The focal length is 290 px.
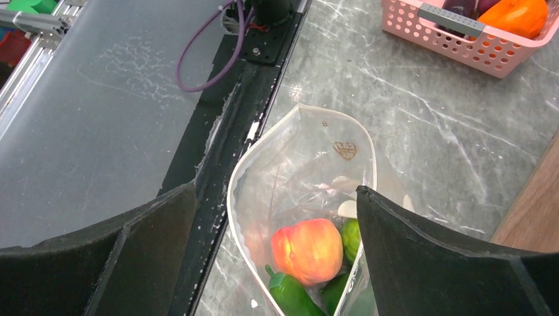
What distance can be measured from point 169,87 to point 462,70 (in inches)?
18.64

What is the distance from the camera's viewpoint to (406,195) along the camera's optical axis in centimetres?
36.2

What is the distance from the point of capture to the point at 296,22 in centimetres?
49.6

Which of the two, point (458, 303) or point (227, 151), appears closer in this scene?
point (458, 303)

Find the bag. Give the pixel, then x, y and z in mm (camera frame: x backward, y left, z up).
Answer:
(303,164), at (-414, -27, -12)

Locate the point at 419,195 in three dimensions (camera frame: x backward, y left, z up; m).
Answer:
(-0.369, -0.175, -0.050)

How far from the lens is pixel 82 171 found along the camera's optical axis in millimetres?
486

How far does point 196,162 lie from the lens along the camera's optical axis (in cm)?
44.4

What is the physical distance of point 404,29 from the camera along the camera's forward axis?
423mm

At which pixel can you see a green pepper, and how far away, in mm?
(290, 296), 276 mm

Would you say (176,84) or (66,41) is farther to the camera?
(66,41)

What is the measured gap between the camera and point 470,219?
1.143ft

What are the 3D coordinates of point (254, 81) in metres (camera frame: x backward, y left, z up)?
(-0.475, 0.050, 0.125)

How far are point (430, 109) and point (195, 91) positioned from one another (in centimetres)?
37.3

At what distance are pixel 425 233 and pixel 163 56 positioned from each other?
1.854 feet

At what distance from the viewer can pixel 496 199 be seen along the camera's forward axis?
350mm

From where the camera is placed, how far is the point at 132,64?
21.43 inches

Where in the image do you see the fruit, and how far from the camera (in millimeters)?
(308, 250), 292 millimeters

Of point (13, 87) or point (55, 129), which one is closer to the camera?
point (55, 129)

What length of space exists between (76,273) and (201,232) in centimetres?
36.0
